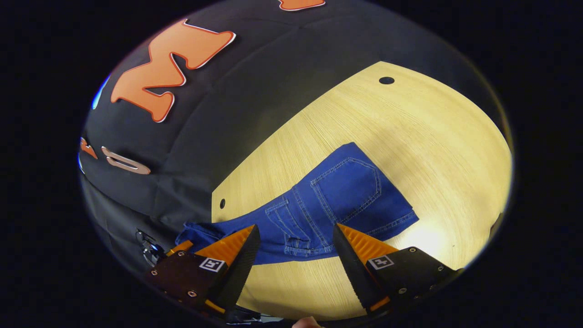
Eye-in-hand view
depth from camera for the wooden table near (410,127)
around 0.237 m
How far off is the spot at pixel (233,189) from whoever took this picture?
around 0.575 m
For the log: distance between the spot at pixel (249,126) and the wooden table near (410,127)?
around 0.469 m
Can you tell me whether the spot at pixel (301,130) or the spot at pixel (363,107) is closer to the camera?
the spot at pixel (363,107)
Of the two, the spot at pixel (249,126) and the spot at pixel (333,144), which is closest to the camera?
the spot at pixel (333,144)
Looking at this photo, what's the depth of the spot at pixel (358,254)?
around 0.079 m
